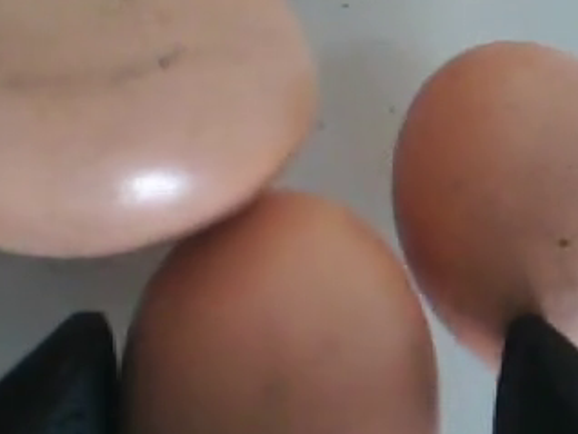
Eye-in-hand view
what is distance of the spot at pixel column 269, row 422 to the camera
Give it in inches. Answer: 4.2
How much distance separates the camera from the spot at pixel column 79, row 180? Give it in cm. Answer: 9.2
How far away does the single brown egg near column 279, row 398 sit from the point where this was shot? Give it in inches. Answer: 4.2
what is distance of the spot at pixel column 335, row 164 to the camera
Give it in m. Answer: 0.153
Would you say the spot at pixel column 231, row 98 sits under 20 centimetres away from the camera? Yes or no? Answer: yes
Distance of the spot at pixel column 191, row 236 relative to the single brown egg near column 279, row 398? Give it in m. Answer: 0.025
